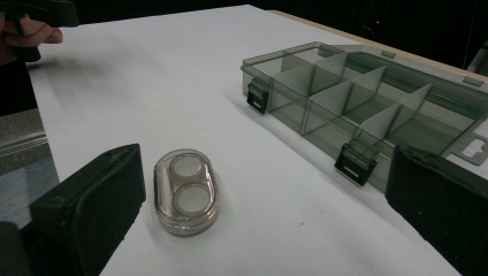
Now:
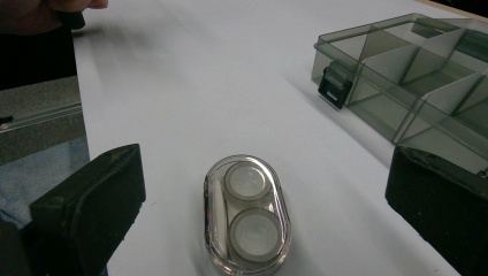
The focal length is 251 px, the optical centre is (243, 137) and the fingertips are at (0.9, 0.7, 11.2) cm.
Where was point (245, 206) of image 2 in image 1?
[185, 182]
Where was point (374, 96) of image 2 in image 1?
[289, 103]
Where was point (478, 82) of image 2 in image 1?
[351, 87]
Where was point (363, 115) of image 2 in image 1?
[281, 117]
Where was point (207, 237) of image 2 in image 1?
[157, 205]
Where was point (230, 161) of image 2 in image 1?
[174, 154]
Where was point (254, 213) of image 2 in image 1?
[192, 186]
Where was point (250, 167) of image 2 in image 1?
[189, 157]
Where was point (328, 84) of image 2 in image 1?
[253, 96]
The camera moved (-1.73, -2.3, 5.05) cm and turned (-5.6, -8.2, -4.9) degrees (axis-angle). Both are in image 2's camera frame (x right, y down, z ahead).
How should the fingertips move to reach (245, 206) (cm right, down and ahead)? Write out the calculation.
Match in image 1: (185, 182)
Lens distortion: small
With the camera's turn undone = (185, 182) rotated by (5.6, 8.2, 4.9) degrees = (220, 153)
Shift in y = 153 - 206 = -53 px
Pixels from centre = 153 - 137 = 16 px
Depth = (focal length · move down - pixels from centre · move ahead) / shift = (251 · (-2.3) - 16 · 5.05) / (-53) = (-577.3 - 80.8) / (-53) = -658.1 / (-53) = 12.4 cm
Right of the camera = (x - centre x) · depth / focal length = (245 - 243) · 12.4 / 251 = 0.1 cm
Down from the camera = (y - centre y) · depth / focal length = (206 - 137) · 12.4 / 251 = 3.4 cm
From the fingertips = (right, down, depth) - fingertips = (0.1, 3.4, 12.4) - (0.9, 0.7, 11.2) = (-0.8, 2.7, 1.2) cm
If I closed now, would that point be between the fingertips? no
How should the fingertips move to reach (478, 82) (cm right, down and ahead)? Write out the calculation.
Match in image 1: (351, 87)
Lens distortion: small
With the camera's turn undone = (351, 87) rotated by (5.6, 8.2, 4.9) degrees = (406, 68)
Shift in x = 406 - 478 = -72 px
Pixels from centre = 406 - 243 = 163 px
Depth = (focal length · move right - pixels from centre · move ahead) / shift = (251 · (-1.73) - 163 · 5.05) / (-72) = (-434.23 - 823.15) / (-72) = -1257.38 / (-72) = 17.5 cm
Right of the camera = (x - centre x) · depth / focal length = (478 - 243) · 17.5 / 251 = 16.4 cm
Down from the camera = (y - centre y) · depth / focal length = (82 - 137) · 17.5 / 251 = -3.8 cm
From the fingertips = (right, down, depth) - fingertips = (16.4, -3.8, 17.5) - (0.9, 0.7, 11.2) = (15.5, -4.5, 6.3) cm
If I closed now, would that point be between the fingertips? no
